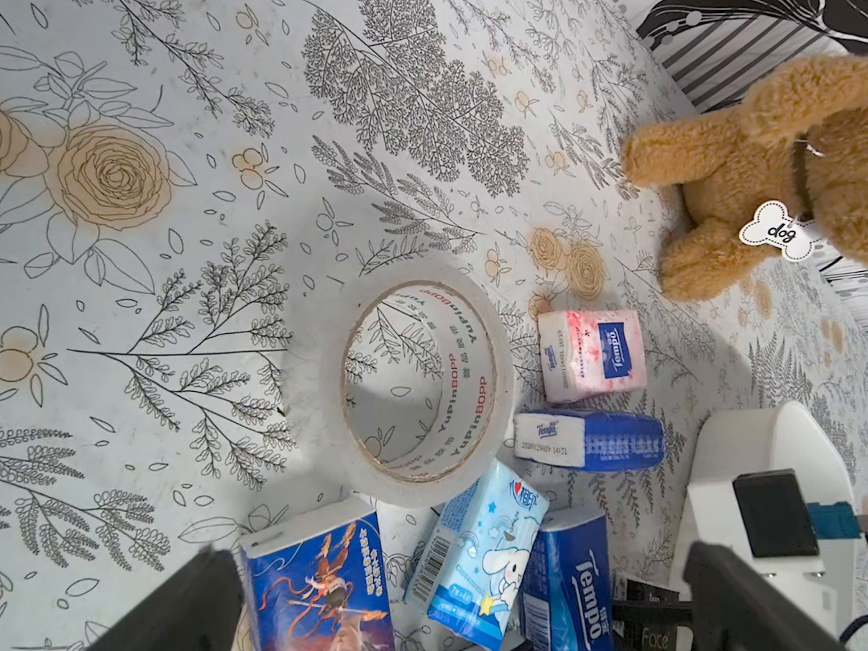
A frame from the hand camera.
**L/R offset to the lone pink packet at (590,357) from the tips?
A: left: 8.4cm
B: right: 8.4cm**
B

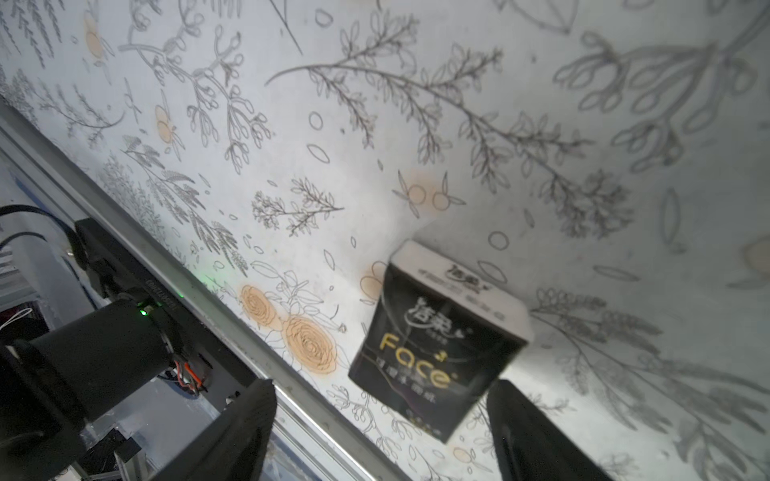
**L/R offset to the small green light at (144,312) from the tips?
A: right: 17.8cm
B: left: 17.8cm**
B

